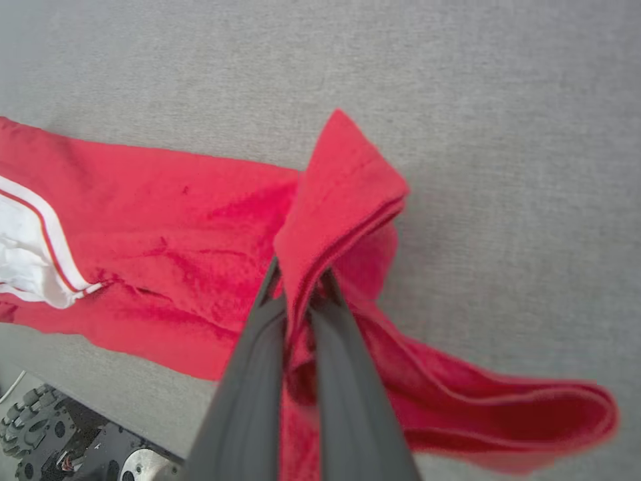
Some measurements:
How far off is pixel (176, 87) from whoever took this picture in cm? A rough figure will do. Answer in JSON.

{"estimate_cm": 24}

the depth at pixel (272, 179) in cm? A rough figure will do. Answer in JSON.

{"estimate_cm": 19}

what's the real distance pixel (490, 75) to pixel (64, 300)
(Unit: cm) A rough figure will do. Answer in JSON.

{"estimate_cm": 31}

Guess how far pixel (181, 77) is from the lens. (Unit: cm) A rough figure will do. Answer in JSON.

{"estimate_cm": 24}

If I'm looking through this camera, how far away is pixel (400, 33) in cm? A rough figure will do. Answer in JSON.

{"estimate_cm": 20}

Compute the depth of pixel (490, 75) in camera coordinates. (Unit: cm) A rough figure will do. Answer in JSON.

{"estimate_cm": 18}

